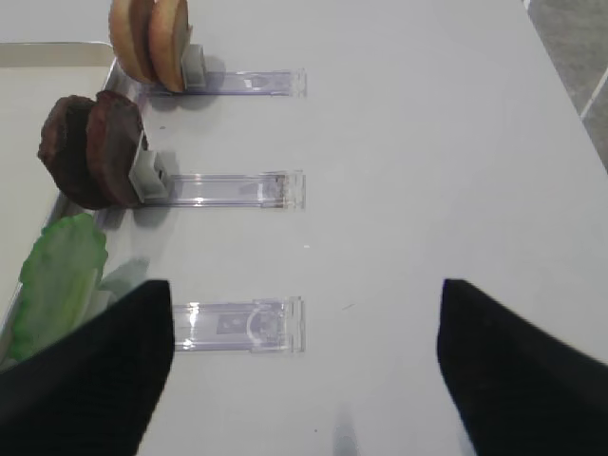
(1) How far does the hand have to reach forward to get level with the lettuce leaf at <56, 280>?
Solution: Approximately 0.135 meters
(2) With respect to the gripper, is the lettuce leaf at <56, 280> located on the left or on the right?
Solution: Left
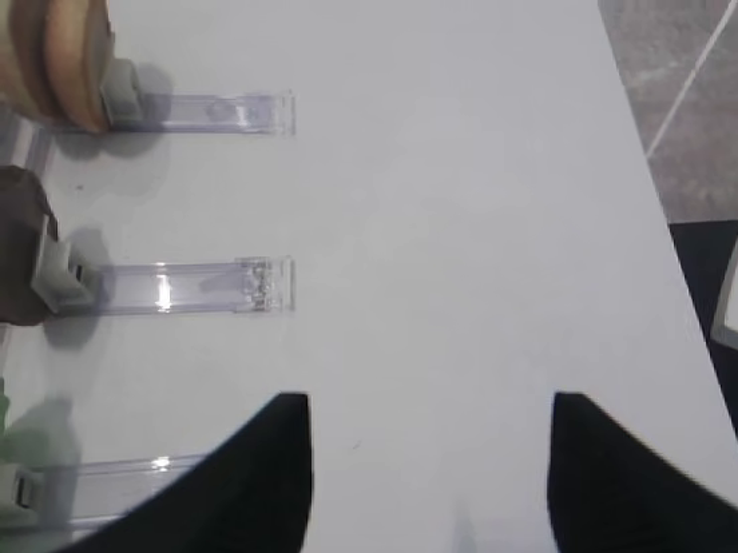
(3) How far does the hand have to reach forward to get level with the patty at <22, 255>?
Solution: Approximately 0.233 meters
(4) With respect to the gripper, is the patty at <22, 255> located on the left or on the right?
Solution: Left
